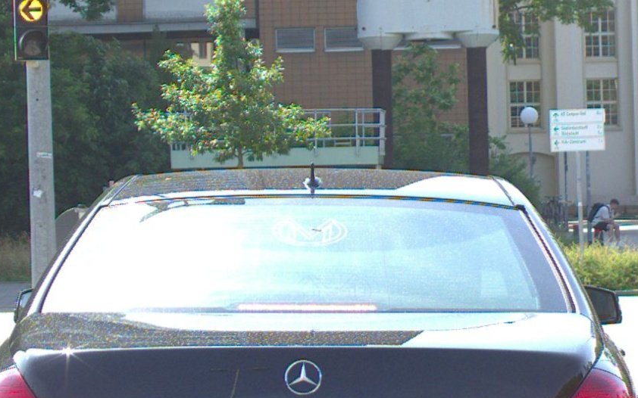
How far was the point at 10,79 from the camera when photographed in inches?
2501

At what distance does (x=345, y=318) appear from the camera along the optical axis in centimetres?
644

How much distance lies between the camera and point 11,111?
6012 centimetres

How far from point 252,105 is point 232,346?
42295 mm

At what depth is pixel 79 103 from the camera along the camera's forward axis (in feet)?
200

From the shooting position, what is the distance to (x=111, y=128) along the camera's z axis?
62.0m

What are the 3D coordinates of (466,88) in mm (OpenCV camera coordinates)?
(4299, -3184, 75619)

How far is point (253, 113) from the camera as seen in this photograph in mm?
48224

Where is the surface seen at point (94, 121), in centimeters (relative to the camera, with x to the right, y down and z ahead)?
(-535, -184, 6205)

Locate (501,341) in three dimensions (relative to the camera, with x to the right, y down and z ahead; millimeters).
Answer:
(429, 334, 6096)

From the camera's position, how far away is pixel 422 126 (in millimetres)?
71049

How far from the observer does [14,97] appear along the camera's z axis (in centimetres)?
6326

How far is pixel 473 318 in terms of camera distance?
6570 mm
